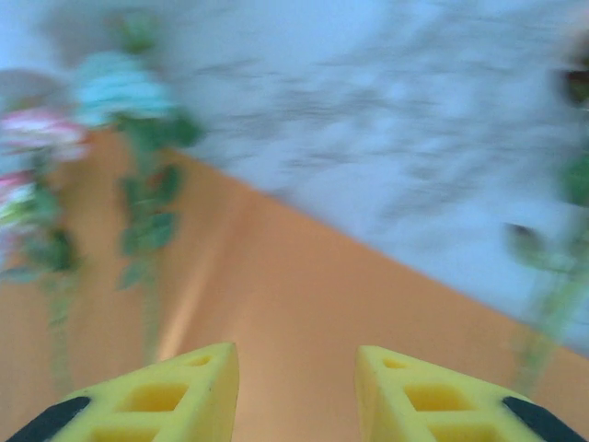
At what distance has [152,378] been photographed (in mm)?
72

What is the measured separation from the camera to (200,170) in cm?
33.0

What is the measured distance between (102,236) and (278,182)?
0.669ft

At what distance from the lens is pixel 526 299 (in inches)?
8.81

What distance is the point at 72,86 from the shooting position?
1.367 ft

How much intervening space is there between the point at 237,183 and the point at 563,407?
271 mm

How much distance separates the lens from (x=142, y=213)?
0.346m

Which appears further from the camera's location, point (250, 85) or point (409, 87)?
point (250, 85)

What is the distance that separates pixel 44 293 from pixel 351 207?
0.357 meters

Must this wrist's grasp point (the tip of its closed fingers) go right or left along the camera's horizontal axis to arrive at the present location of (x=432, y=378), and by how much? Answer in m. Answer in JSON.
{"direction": "right", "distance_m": 0.027}

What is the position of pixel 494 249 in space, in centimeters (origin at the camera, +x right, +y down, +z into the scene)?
(13.0, 1.6, 23.3)

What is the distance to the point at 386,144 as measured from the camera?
267 mm

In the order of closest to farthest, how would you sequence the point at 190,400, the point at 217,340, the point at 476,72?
the point at 190,400 → the point at 476,72 → the point at 217,340

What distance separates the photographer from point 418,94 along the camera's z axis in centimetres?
26.1

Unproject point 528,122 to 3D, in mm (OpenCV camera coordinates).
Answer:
(152, -65, 232)

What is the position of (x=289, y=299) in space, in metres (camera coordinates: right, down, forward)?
(-0.004, 0.060, 0.286)

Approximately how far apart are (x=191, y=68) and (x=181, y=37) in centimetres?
3.8

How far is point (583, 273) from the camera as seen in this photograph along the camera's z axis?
0.214 meters

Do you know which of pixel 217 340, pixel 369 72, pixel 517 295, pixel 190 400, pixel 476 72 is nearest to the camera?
pixel 190 400

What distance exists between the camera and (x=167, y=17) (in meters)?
0.365

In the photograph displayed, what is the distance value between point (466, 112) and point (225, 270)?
22.2 cm

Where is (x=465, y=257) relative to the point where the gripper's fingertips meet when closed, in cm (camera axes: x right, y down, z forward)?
(11.3, -1.4, 14.7)

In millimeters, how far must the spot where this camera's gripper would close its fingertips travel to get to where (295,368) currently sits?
200

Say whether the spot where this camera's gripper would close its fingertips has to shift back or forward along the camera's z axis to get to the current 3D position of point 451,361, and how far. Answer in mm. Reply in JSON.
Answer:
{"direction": "forward", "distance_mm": 143}

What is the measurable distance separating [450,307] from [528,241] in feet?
0.209

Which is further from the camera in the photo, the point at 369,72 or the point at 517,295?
the point at 369,72

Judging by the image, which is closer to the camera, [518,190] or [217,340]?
[518,190]
